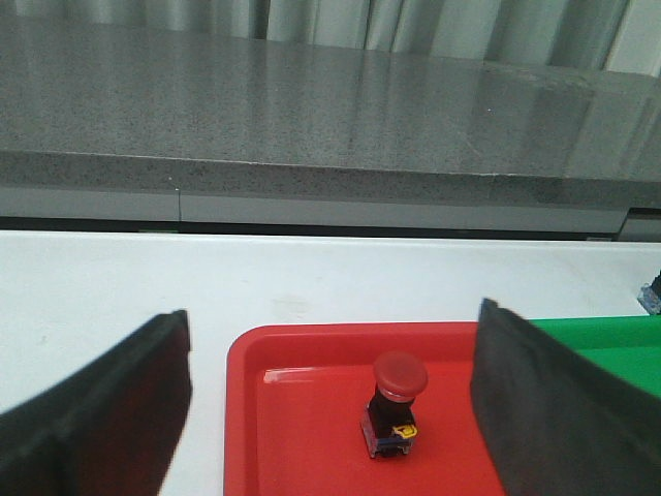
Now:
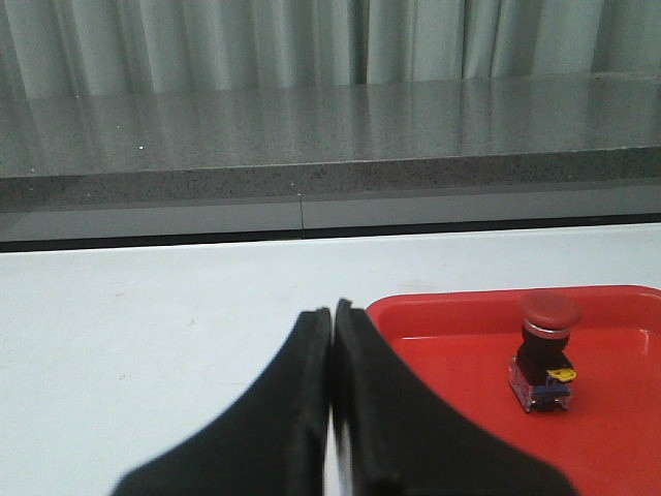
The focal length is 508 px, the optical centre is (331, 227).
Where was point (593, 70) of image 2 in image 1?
[486, 58]
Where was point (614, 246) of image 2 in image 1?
[473, 264]
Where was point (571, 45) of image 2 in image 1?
[470, 32]
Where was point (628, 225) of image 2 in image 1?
[489, 241]
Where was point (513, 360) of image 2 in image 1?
[366, 406]
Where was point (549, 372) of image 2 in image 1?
[394, 428]
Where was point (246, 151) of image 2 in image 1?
[119, 130]
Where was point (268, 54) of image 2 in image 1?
out of view
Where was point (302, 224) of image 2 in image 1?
[179, 217]
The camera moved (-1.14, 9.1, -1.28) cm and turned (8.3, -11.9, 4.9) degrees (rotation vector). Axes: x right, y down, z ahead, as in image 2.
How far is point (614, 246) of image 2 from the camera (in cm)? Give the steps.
In image 1: (473, 264)
Lens distortion: small
With the camera's turn undone = (473, 264) rotated by (-8.3, 11.9, -4.9) degrees = (607, 327)
Parallax in y = 327 - 246 = 81 px
Pixels from centre = 327 - 227 = 100 px
Depth = (focal length * move down - pixels from centre * move ahead) / parallax = (508 * 9.1 - 100 * (-1.28)) / 81 = (4622.8 - (-128)) / 81 = 4750.8 / 81 = 58.7 cm
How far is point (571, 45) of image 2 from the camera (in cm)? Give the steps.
In image 1: (470, 32)
Lens distortion: small
With the camera's turn undone = (470, 32) rotated by (-8.3, 11.9, -4.9) degrees = (567, 85)
Parallax in y = 85 - 45 = 40 px
Pixels from centre = 85 - 227 = -142 px
Depth = (focal length * move down - pixels from centre * move ahead) / parallax = (508 * 9.1 - (-142) * (-1.28)) / 40 = (4622.8 - 181.76) / 40 = 4441.04 / 40 = 111.0 cm
